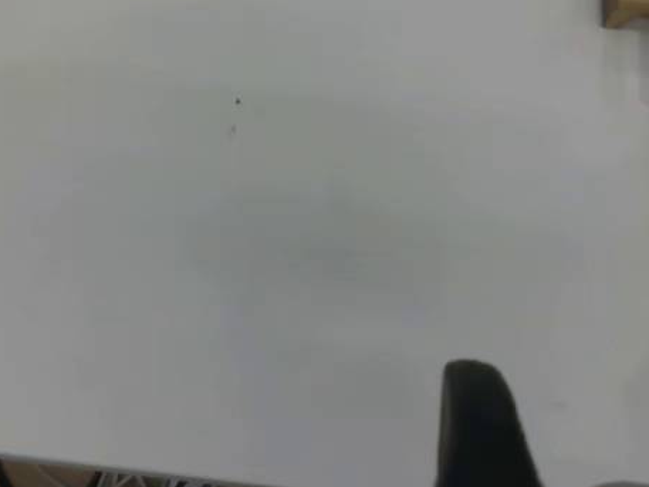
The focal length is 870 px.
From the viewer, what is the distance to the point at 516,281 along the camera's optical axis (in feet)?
1.694

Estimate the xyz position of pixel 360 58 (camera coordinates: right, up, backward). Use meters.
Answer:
(0.024, 0.123, -0.577)

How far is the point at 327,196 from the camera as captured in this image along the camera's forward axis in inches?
21.14

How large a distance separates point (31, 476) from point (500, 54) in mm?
1085

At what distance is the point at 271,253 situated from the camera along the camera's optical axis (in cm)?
52.1

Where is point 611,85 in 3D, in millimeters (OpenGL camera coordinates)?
(187, 103, -571)

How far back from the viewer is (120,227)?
0.527 metres

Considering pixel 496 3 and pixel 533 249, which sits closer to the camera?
pixel 533 249

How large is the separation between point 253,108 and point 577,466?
0.950 ft

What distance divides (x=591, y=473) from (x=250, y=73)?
0.320 meters

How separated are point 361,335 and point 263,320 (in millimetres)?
57

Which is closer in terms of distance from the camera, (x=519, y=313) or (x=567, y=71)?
(x=519, y=313)

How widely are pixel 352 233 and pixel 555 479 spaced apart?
17.9 centimetres

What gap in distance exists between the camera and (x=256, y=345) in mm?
499

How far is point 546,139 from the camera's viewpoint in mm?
554

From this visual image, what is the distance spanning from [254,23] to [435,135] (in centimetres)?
14.7

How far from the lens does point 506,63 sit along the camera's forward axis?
57.7cm

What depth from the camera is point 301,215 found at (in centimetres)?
53.2

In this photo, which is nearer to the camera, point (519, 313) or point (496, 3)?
point (519, 313)

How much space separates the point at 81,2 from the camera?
593 millimetres

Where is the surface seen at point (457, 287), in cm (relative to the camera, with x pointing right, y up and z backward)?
(7.9, -2.6, -51.4)
